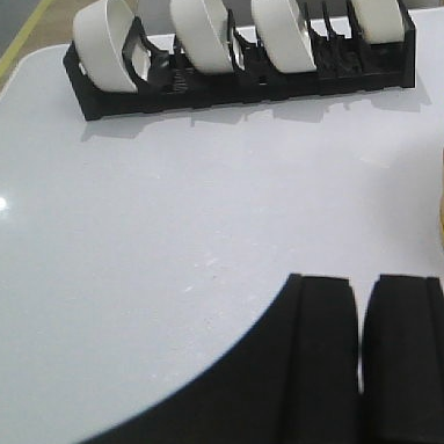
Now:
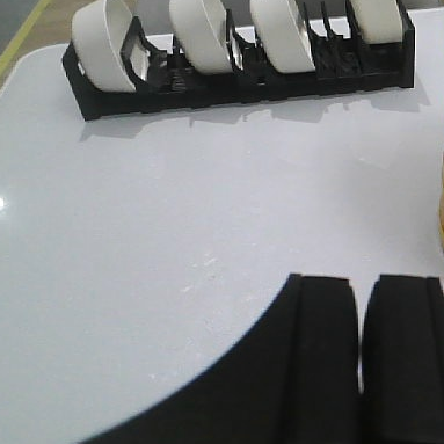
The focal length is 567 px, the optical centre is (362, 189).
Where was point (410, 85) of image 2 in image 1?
[411, 84]
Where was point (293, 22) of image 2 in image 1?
[294, 22]
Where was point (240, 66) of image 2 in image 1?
[241, 66]
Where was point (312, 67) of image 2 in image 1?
[313, 67]
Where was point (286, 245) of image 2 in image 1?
[287, 244]
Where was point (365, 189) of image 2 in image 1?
[366, 189]
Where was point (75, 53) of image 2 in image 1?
[77, 54]
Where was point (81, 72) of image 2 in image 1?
[83, 72]
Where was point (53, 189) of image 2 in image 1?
[55, 189]
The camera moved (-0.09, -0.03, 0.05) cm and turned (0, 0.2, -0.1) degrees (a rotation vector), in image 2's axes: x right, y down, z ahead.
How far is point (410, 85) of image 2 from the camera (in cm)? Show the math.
Match in image 1: (411, 84)
Lens distortion: small
Without the rotation = (411, 84) rotated by (0, -0.2, 0.1) degrees = (409, 84)
Disparity in x = 409 − 410 = -1 px, too small to triangulate
Depth by eye ≈ 71.8 cm
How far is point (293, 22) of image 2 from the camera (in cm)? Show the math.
Match in image 1: (294, 22)
Lens distortion: small
Without the rotation = (294, 22) rotated by (0, -0.2, 0.1) degrees = (292, 22)
Disparity in x = 292 − 293 = -1 px, too small to triangulate
Depth by eye ≈ 64.9 cm
